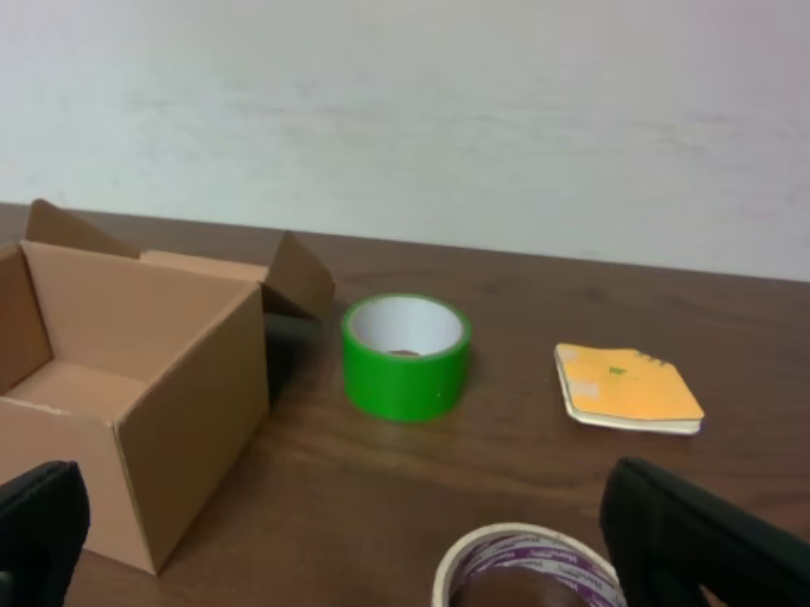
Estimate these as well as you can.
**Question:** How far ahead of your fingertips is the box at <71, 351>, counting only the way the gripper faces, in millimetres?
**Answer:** 285 mm

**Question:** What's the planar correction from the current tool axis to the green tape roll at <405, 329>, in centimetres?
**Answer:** right by 4.9 cm, down by 12.3 cm

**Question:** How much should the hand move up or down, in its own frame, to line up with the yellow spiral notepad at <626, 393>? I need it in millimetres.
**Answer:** down by 134 mm

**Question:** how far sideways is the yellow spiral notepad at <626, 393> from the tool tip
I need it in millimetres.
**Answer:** right by 189 mm

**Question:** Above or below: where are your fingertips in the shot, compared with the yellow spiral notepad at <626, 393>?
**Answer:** below

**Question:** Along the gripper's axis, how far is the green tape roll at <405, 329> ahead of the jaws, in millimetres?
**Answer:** 302 mm

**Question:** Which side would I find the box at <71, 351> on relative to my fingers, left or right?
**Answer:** left

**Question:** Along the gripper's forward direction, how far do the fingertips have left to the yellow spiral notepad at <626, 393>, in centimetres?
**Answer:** 23.2 cm

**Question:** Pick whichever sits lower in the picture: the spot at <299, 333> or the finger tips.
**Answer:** the finger tips

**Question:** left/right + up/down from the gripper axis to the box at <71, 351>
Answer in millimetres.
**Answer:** left by 204 mm, down by 135 mm

